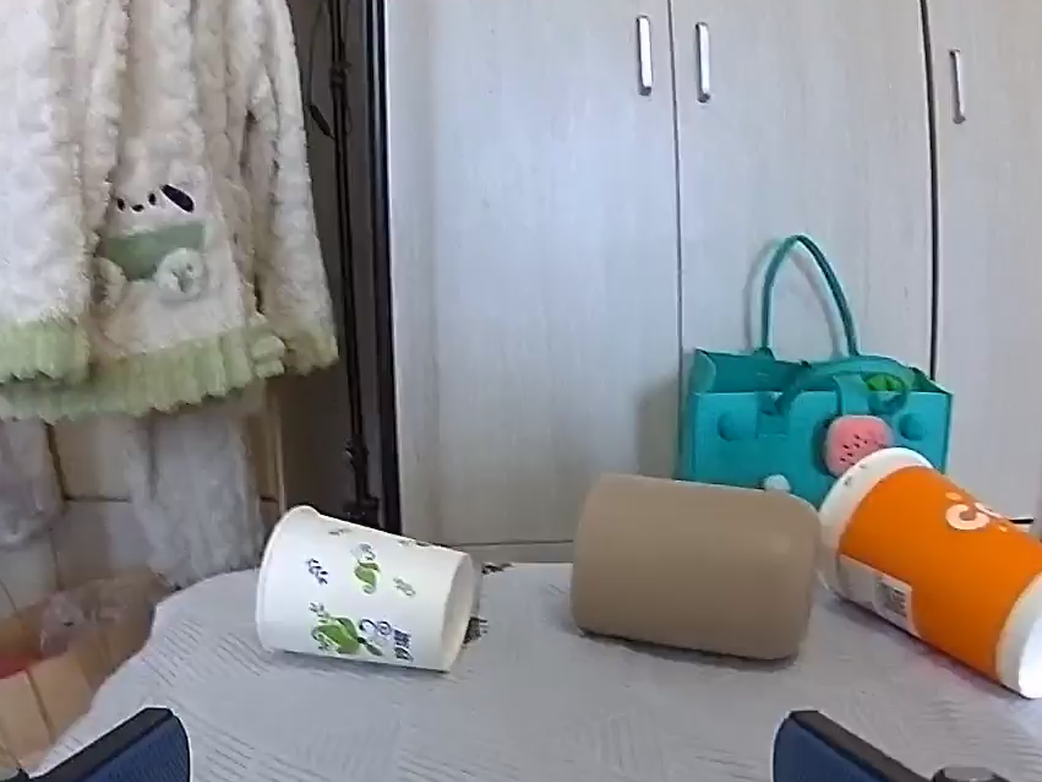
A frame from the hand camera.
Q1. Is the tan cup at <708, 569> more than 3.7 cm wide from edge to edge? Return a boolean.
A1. true

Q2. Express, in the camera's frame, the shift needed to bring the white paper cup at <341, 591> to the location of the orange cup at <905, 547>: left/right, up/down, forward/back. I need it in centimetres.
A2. right by 25.7 cm; up by 1.6 cm; forward by 1.4 cm

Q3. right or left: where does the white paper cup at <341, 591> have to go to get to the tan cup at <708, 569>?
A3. right

